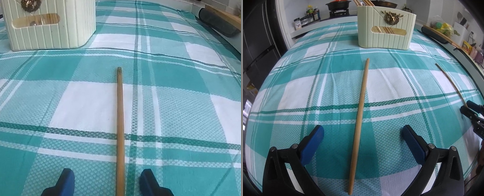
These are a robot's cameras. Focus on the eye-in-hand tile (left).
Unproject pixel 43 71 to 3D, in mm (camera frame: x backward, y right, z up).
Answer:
(-223, -106, 40)

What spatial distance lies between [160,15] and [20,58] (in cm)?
47.0

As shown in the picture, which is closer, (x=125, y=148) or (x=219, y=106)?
(x=125, y=148)

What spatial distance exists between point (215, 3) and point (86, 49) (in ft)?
3.056

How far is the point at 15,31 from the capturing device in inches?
10.11

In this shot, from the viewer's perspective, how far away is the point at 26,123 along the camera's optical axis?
0.494 ft

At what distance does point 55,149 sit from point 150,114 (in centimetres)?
9.6

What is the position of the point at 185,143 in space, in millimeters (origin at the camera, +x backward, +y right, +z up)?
(-145, 60, -39)

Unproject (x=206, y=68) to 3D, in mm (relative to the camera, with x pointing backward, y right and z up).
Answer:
(-263, 144, 54)

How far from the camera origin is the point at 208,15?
1.576 ft

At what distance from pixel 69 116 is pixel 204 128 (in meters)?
0.137

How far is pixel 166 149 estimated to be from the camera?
13.9cm

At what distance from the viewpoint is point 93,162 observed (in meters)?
0.125

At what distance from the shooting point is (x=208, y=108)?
7.29 inches

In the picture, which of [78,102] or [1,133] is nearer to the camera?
[1,133]

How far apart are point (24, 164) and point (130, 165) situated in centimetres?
8.6

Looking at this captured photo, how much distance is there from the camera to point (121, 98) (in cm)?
18.5

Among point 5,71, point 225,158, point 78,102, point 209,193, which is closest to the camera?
point 209,193

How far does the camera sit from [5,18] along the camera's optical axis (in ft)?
0.784

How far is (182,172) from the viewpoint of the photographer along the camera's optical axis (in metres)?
0.122

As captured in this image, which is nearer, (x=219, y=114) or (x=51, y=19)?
(x=219, y=114)

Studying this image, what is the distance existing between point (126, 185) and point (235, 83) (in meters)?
0.248

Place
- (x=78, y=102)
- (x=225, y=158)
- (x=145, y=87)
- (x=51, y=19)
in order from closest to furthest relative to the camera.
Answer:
(x=225, y=158) → (x=78, y=102) → (x=145, y=87) → (x=51, y=19)
